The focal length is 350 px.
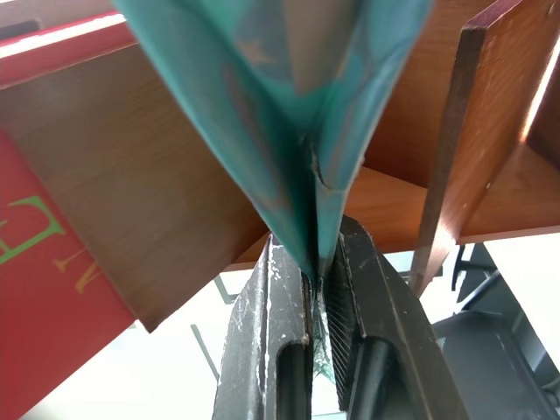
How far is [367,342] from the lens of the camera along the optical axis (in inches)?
2.38

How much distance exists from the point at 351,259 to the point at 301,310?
0.016 meters

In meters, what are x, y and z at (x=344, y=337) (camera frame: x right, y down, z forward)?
(0.012, 0.024, 0.067)

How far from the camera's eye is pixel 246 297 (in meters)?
0.070

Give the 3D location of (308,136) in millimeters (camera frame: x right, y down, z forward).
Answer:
(5, -15, 67)

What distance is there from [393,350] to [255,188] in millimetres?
37

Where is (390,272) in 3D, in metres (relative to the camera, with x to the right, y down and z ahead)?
(0.023, 0.013, 0.072)

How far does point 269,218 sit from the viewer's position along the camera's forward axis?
0.066 metres

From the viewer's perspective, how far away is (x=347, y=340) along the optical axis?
2.54 inches

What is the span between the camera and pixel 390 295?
0.219 feet

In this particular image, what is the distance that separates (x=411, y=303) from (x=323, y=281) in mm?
19

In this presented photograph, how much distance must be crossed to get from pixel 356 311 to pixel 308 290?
0.010m

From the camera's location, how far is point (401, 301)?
0.066m

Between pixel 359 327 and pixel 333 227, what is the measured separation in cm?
1.9

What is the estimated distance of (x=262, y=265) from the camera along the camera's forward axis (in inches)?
2.93

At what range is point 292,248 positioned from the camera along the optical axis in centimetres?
7.0

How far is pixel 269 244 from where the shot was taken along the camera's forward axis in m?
0.080
